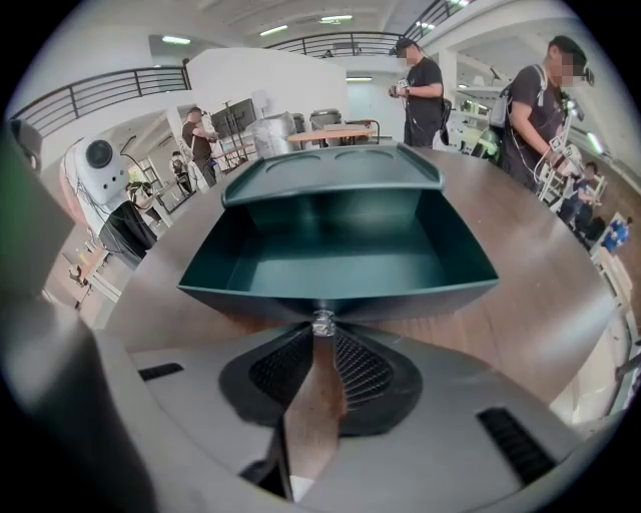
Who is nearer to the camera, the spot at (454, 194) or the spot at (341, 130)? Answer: the spot at (454, 194)
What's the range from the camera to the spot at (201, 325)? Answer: 12.5 centimeters
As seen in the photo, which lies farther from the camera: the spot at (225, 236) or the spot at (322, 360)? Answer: the spot at (225, 236)
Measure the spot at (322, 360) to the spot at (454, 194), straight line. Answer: 35.7 centimeters
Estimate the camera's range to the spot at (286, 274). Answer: 15.9 centimeters
